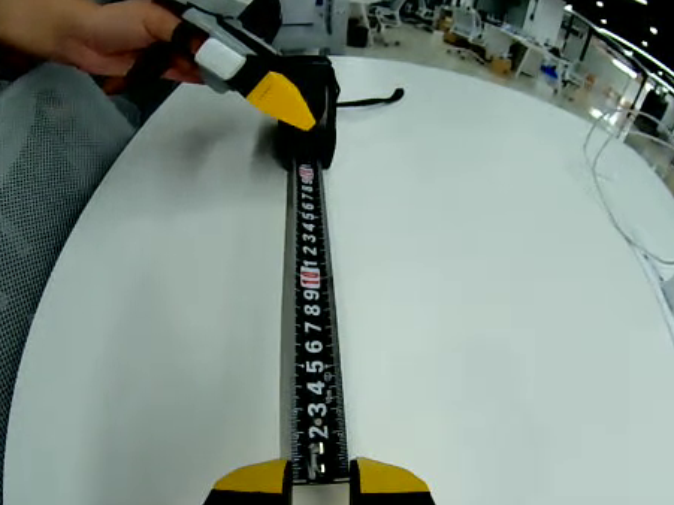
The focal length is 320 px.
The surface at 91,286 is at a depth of 168 millimeters.
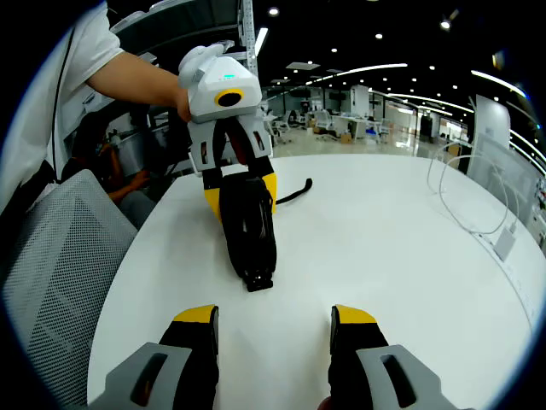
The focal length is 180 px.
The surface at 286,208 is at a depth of 274 millimeters.
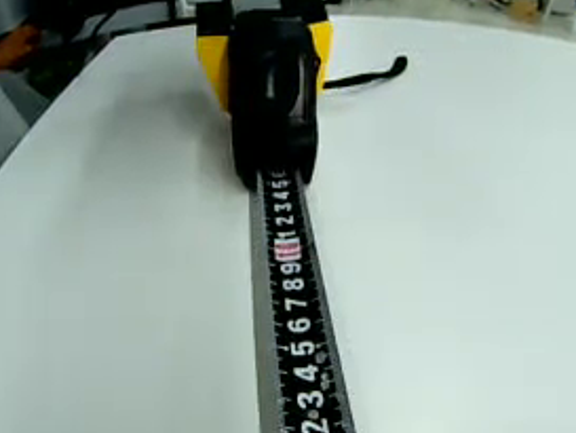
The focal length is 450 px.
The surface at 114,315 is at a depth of 175 millimeters.
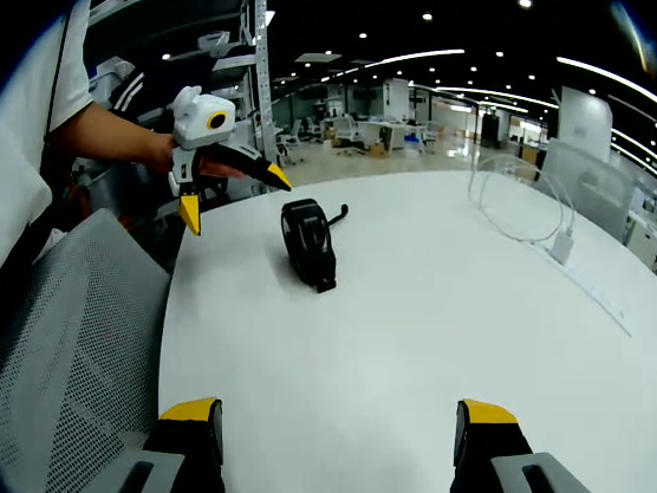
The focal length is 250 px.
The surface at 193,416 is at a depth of 67 millimeters.
